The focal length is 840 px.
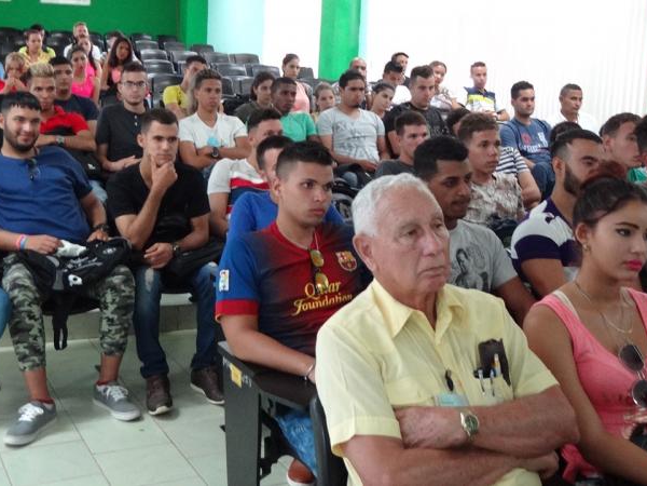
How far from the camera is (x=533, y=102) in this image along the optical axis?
6099mm

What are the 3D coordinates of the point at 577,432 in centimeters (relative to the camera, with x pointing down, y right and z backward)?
(37, 50, -165)

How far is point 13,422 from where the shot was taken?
3076 millimetres

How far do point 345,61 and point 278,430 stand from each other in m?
9.70

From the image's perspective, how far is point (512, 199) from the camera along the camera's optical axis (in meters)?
3.82

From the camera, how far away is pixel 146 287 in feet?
11.1

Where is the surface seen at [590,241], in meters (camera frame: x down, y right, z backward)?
(0.00, 0.63, -2.01)

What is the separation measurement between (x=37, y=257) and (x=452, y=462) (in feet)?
7.03

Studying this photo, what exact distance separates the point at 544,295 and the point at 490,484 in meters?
1.15

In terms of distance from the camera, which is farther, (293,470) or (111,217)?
(111,217)

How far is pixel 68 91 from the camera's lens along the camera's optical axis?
5.25m

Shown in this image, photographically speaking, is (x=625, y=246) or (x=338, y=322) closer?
(x=338, y=322)

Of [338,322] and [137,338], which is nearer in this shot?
[338,322]

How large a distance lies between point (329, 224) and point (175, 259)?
3.72 ft

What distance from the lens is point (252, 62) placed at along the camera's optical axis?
1157 cm

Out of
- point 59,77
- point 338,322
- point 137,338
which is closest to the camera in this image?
point 338,322

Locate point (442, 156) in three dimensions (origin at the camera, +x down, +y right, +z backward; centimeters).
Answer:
(-28, 38, -269)

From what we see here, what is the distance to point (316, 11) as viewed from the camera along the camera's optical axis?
12.4 m

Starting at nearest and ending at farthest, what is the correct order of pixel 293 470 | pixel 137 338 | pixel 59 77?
pixel 293 470, pixel 137 338, pixel 59 77

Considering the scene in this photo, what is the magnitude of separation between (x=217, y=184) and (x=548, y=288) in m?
1.83

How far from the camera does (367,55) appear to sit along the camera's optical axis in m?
11.5

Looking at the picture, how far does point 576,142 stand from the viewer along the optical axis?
118 inches

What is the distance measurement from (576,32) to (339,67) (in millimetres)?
4015
